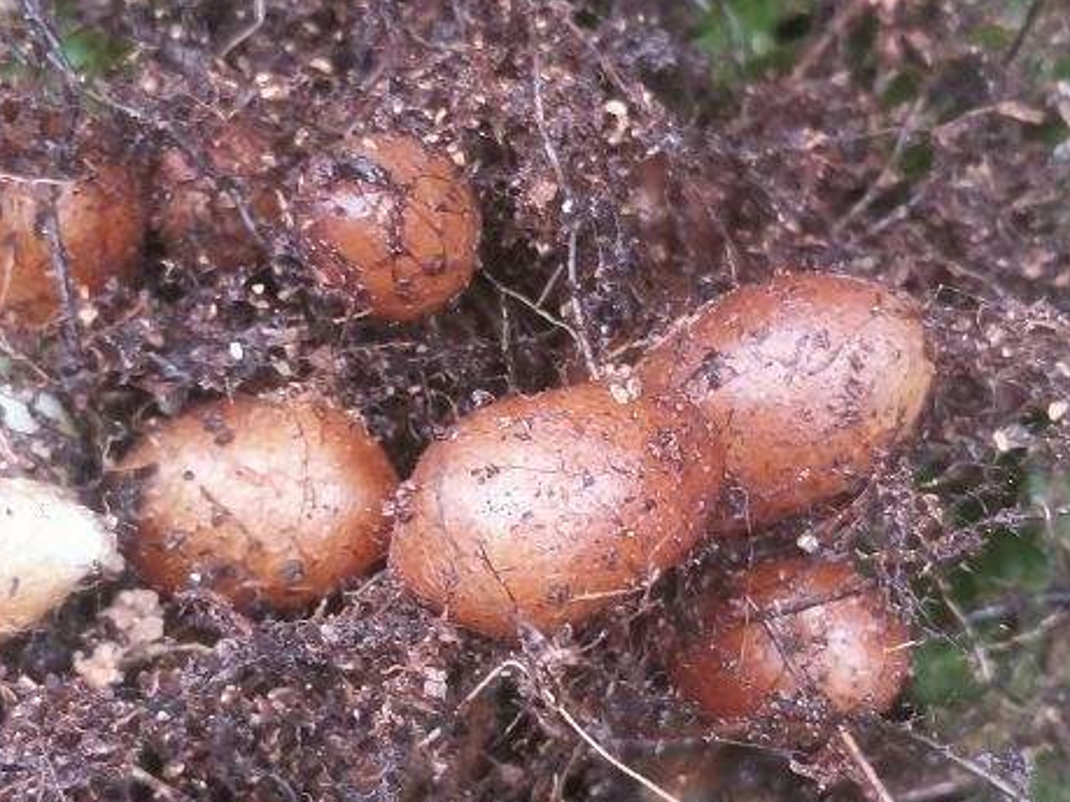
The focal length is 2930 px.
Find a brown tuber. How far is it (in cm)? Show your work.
Position in the image: (553, 507)
Endpoints: (392, 567), (716, 446)
Span in pixels = sqrt((716 - 392)^2 + (567 - 446)^2) = 346 px
True span ≈ 2.1 cm
Depth = focal length * true span / span in pixels = 2930 * 2.1 / 346 = 17.8 cm
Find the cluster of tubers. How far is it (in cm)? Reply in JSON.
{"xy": [413, 255], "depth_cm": 19.0}
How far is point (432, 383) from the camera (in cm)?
20.0
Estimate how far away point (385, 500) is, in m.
0.192
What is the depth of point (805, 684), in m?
0.190
